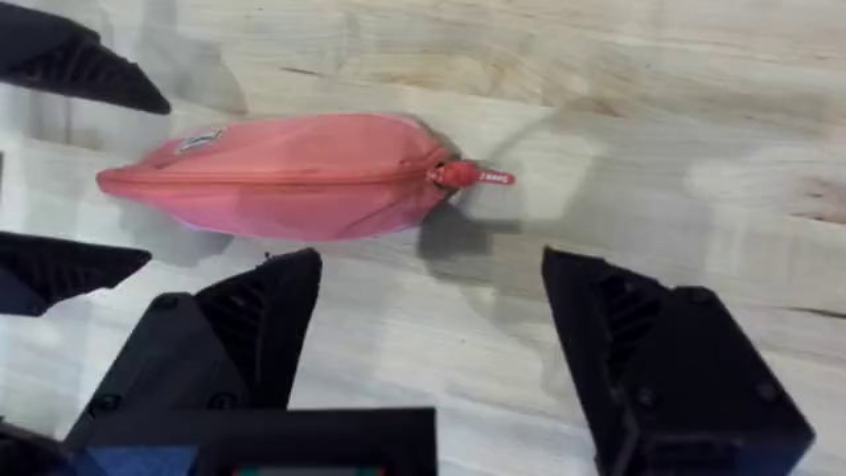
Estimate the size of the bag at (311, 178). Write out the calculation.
True size ≈ 24.0 cm
Endpoints: (104, 191), (478, 168)
Apparent size = sqrt((478 - 104)^2 + (191 - 168)^2) = 375 px
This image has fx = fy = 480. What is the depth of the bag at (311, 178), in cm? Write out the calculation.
Distance = focal length * true size / apparent size = 480 * 24.0 / 375 = 30.7 cm
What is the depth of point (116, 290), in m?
0.435
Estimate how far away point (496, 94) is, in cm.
33.9
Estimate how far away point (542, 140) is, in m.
0.337
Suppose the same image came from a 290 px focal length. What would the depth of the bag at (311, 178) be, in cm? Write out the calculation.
Distance = focal length * true size / apparent size = 290 * 24.0 / 375 = 18.6 cm
